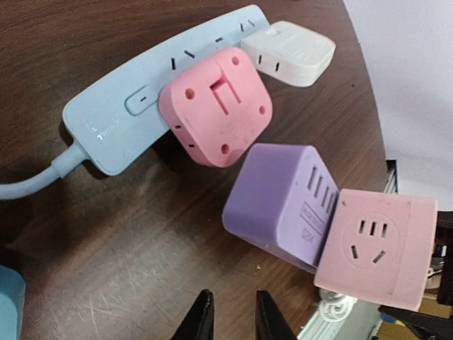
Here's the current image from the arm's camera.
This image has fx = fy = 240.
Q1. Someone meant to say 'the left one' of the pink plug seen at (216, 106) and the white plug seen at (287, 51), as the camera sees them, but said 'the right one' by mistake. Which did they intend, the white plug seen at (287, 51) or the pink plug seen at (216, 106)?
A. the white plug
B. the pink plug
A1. B. the pink plug

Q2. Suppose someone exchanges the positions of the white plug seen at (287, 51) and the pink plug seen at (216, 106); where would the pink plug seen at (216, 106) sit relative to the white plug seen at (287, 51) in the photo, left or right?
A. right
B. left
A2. A. right

